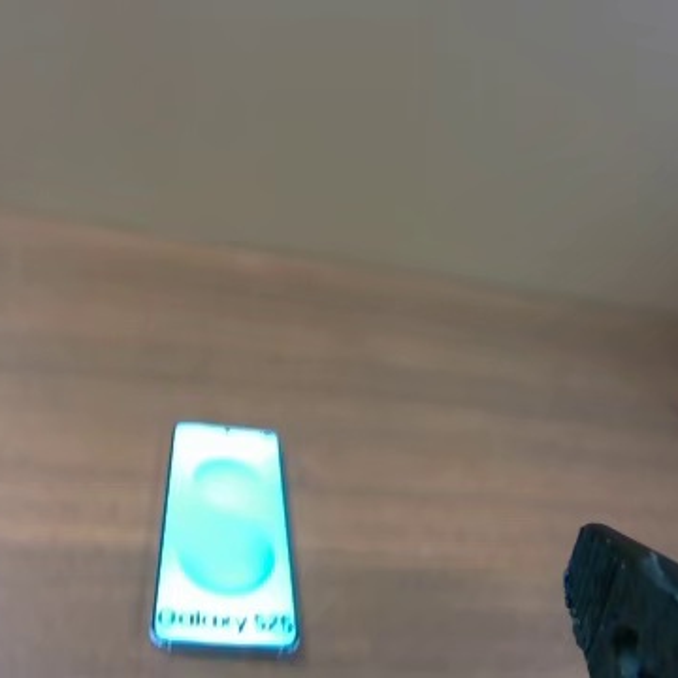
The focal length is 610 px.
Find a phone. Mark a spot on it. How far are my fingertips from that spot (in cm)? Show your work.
Where the fingertips would meet: at (270, 556), depth ≈ 9.5 cm
Phone: at (226, 575), depth ≈ 30.4 cm
Forward = object depth − fingertip depth = 30.4 − 9.5 = 20.9 cm
Right of the fingertips ≈ -2.4 cm
Down from the fingertips ≈ 8.3 cm
Distance = √(forward² + right² + down²) = √(20.9² + (-2.4)² + 8.3²) = 22.6 cm
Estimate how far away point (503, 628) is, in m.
0.32
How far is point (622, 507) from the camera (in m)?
0.43
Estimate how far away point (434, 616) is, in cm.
31.9
